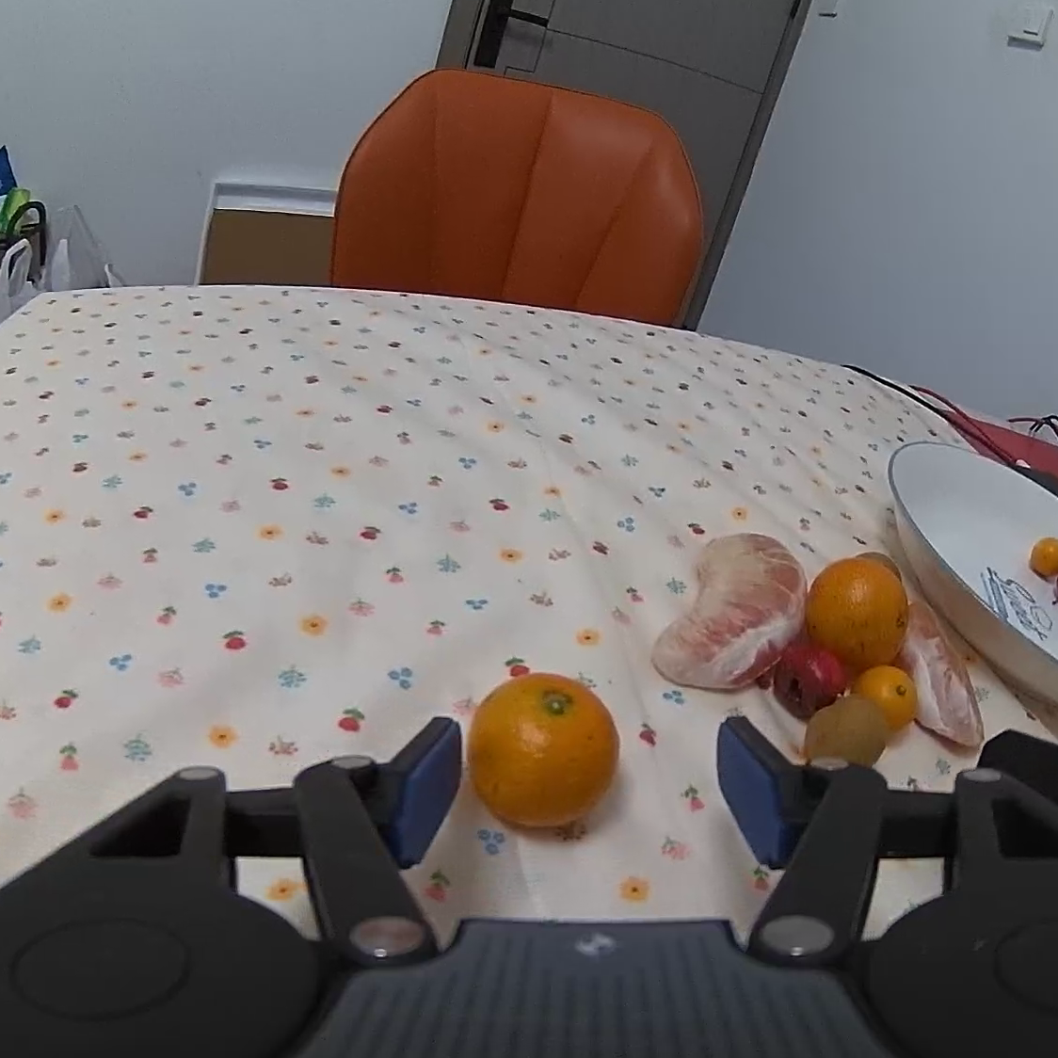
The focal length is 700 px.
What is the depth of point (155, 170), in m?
1.30
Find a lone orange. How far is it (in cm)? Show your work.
Pixel: (542, 748)
Endpoints: (535, 830), (549, 674)
Apparent span = √((549 − 535)² + (830 − 674)²) = 157 px
True span ≈ 4.0 cm
Depth = focal length × true span / apparent span = 700 × 4.0 / 157 = 17.8 cm
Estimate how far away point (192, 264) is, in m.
1.49
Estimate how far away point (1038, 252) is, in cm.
89.3
